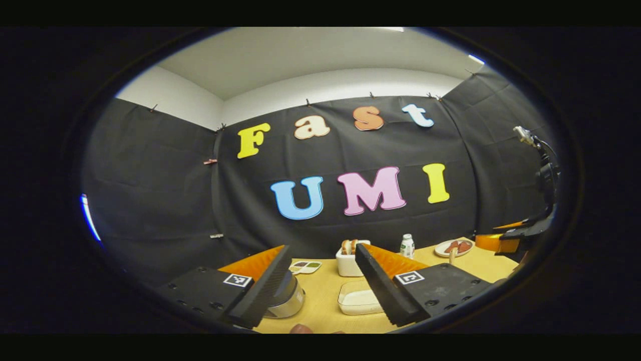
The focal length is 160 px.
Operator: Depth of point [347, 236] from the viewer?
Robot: approx. 87.6 cm
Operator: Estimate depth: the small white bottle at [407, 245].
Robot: approx. 53.7 cm
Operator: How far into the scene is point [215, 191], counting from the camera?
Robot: approx. 105.9 cm
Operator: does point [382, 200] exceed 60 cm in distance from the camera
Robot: yes
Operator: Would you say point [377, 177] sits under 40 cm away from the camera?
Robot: no
